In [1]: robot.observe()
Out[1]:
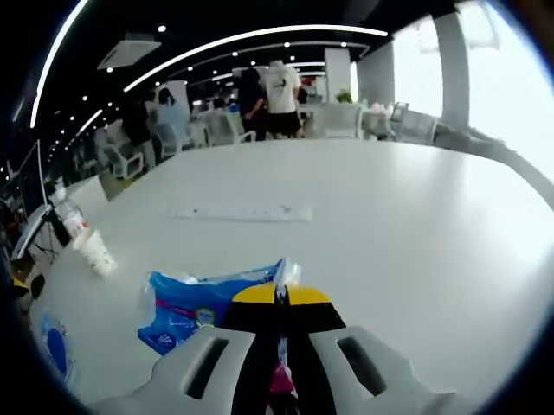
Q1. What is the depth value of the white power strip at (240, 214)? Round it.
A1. Depth: 34 cm.

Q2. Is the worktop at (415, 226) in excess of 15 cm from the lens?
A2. Yes

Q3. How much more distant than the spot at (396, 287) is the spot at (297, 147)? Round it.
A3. Around 51 cm, I think.

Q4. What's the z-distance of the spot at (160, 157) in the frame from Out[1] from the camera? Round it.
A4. Estimated at 221 cm.

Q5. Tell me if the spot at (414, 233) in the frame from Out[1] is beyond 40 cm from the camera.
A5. No

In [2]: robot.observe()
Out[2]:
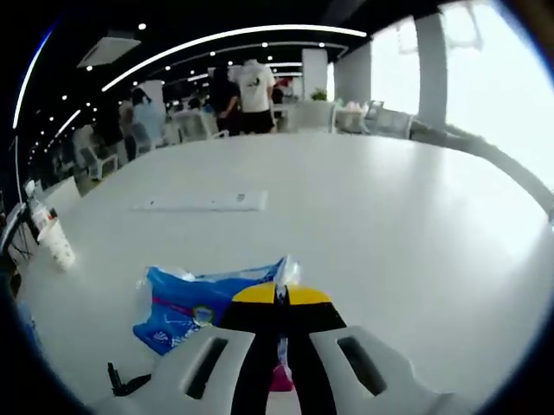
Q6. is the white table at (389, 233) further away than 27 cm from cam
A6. No

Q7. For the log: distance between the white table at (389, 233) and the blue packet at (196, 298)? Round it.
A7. roughly 23 cm

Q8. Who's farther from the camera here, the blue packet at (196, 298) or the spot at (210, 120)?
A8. My answer is the spot at (210, 120).

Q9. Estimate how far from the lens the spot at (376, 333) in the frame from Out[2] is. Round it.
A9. 11 cm or so.

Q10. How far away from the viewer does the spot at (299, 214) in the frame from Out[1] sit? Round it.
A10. About 32 cm from the camera.

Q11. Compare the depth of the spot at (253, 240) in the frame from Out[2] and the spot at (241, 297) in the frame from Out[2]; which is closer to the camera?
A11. The spot at (241, 297) in the frame from Out[2] is nearer the lens.

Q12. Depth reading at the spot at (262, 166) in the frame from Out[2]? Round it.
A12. 43 cm from the camera.

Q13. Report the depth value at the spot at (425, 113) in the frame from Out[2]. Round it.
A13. Looks like 171 cm.

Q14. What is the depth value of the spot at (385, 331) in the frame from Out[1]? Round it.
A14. It's 13 cm away.

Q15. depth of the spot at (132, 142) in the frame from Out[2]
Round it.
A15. 184 cm or so.

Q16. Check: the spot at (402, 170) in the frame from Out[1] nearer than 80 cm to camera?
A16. Yes

